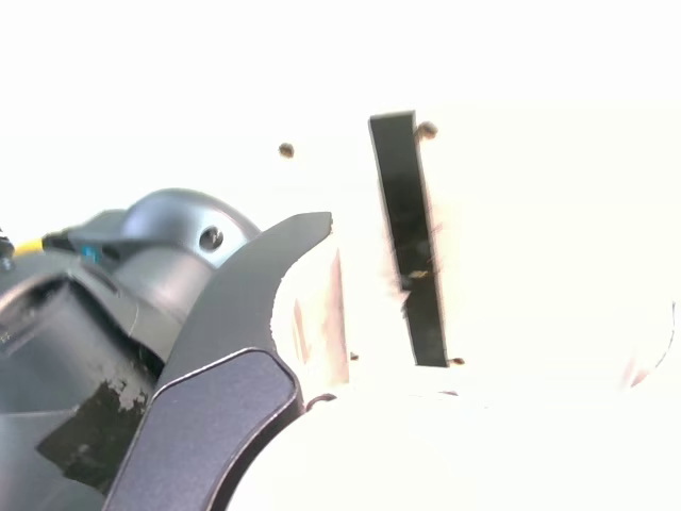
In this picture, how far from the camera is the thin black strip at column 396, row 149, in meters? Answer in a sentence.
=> The camera is separated from the thin black strip at column 396, row 149 by 0.177 m.
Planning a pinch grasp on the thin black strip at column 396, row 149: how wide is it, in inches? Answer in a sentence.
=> The thin black strip at column 396, row 149 has a width of 0.7 in.
